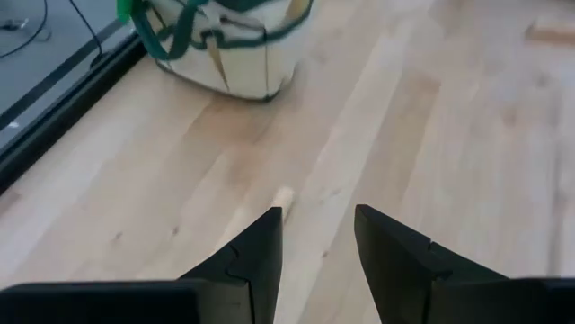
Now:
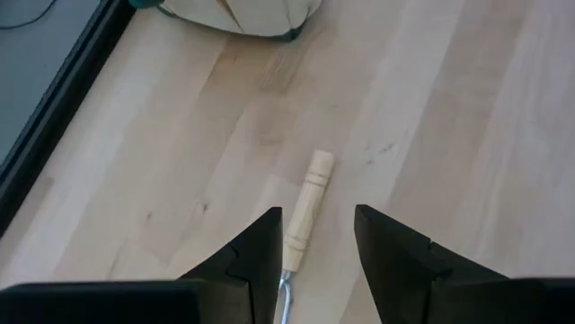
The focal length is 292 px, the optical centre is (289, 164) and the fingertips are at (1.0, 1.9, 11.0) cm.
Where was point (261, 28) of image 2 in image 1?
[245, 88]
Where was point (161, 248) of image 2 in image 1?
[126, 267]
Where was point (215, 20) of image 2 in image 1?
[206, 78]
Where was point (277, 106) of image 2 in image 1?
[249, 152]
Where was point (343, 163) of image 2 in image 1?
[299, 203]
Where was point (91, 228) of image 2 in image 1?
[54, 243]
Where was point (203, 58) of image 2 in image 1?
[189, 109]
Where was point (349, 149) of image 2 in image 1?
[305, 192]
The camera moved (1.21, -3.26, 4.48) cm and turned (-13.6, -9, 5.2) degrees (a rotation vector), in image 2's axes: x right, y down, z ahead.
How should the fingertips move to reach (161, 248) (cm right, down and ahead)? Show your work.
Match in image 1: (126, 267)
Lens distortion: small
Corrected for the turn = (126, 267) rotated by (13.6, 9, -5.2) degrees = (194, 200)
Disparity in y = 200 − 248 = -48 px
Pixels from centre = 200 − 164 = 36 px
Depth = (focal length × move down − pixels from centre × move ahead) / disparity = (292 × (-3.26) − 36 × 4.48) / (-48) = (-951.92 − 161.28) / (-48) = -1113.2 / (-48) = 23.2 cm
Right of the camera ≈ -10.3 cm
Down from the camera ≈ 6.7 cm
From the fingertips = (right, down, depth) − fingertips = (-10.3, 6.7, 23.2) − (1.0, 1.9, 11.0) = (-11.3, 4.8, 12.2) cm
Between the fingers? no
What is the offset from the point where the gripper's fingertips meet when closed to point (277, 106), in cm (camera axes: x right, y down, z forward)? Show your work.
Match in image 1: (249, 152)
Lens distortion: small
Corrected for the turn = (249, 152) rotated by (13.6, 9, -5.2) degrees = (290, 83)
Disparity in y = 83 − 106 = -23 px
Pixels from centre = 83 − 164 = -81 px
Depth = (focal length × move down − pixels from centre × move ahead) / disparity = (292 × (-3.26) − (-81) × 4.48) / (-23) = (-951.92 − (-362.88)) / (-23) = -589.04 / (-23) = 25.6 cm
Right of the camera = (x − centre x) × depth / focal length = (277 − 289) × 25.6 / 292 = -1.1 cm
Down from the camera = (y − centre y) × depth / focal length = (106 − 164) × 25.6 / 292 = -5.1 cm
From the fingertips = (right, down, depth) − fingertips = (-1.1, -5.1, 25.6) − (1.0, 1.9, 11.0) = (-2.1, -7.0, 14.6) cm
Between the fingers? no
